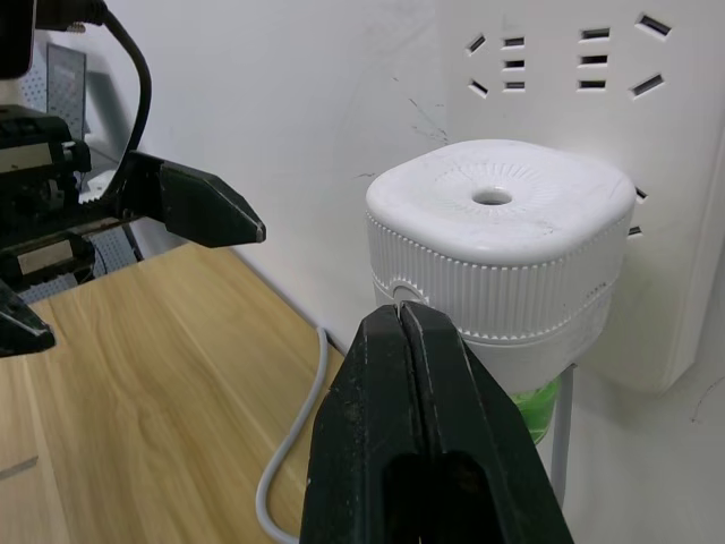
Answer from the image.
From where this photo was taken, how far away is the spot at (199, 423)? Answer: 393 mm.
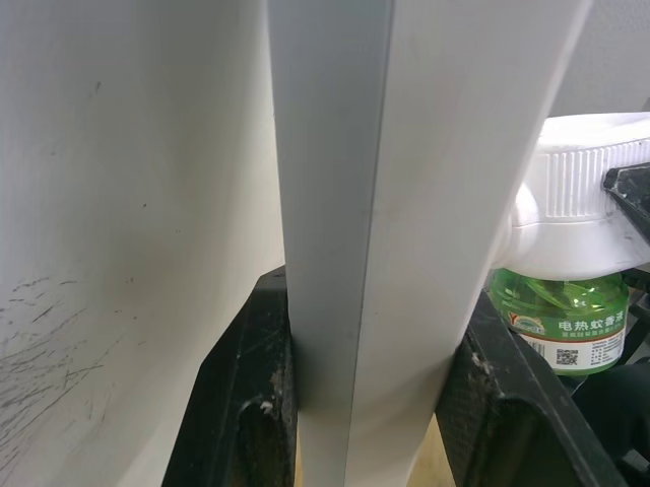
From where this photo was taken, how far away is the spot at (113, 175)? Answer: 91 mm.
